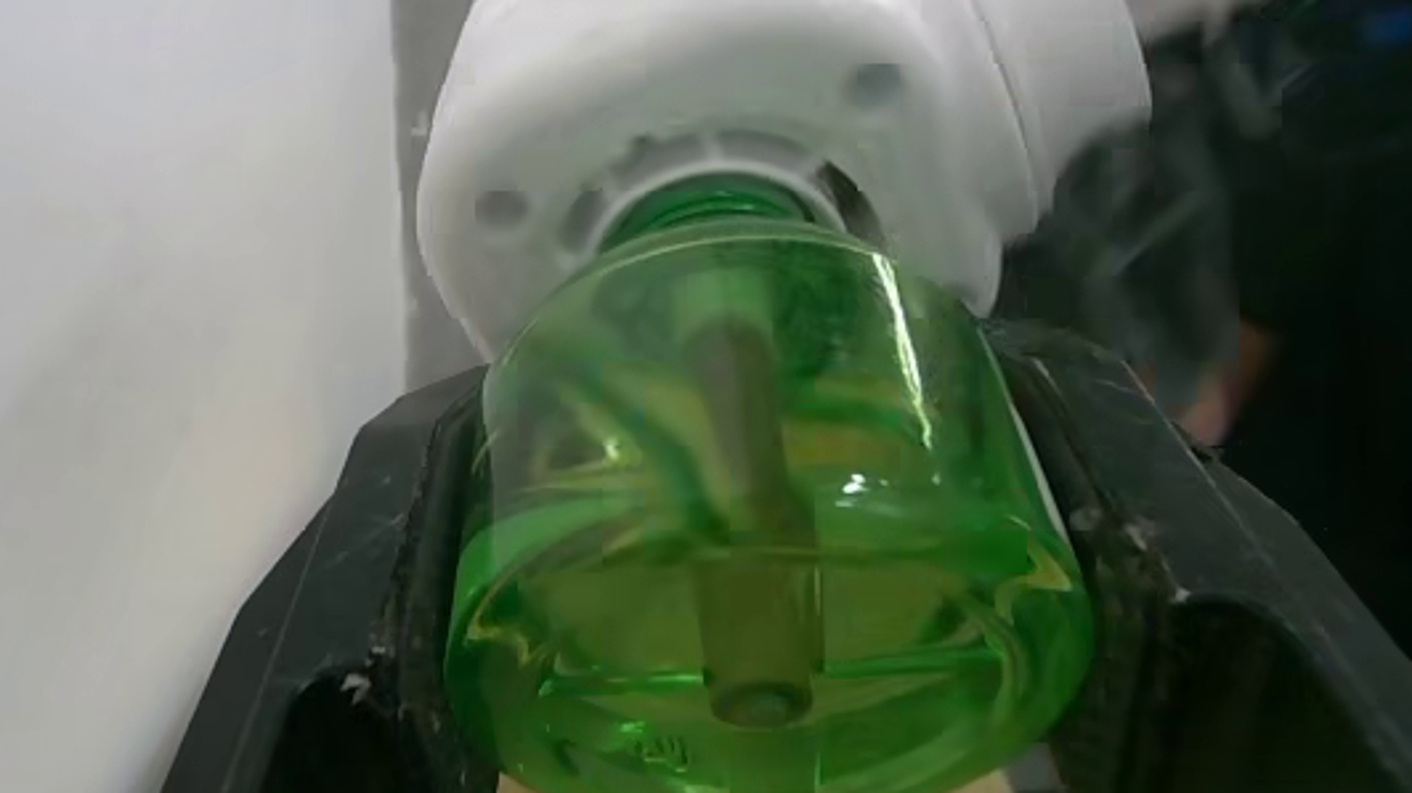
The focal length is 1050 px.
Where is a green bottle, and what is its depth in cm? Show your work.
Position in the image: (771, 595)
Edges: (476, 472), (1070, 551)
Span in pixels = √((1070 − 476)² + (551 − 472)²) = 599 px
True span ≈ 4.1 cm
Distance = focal length × true span / span in pixels = 1050 × 4.1 / 599 = 7.2 cm
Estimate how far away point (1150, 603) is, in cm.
6.4
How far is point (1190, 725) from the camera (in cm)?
6.5
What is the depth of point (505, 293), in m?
0.100
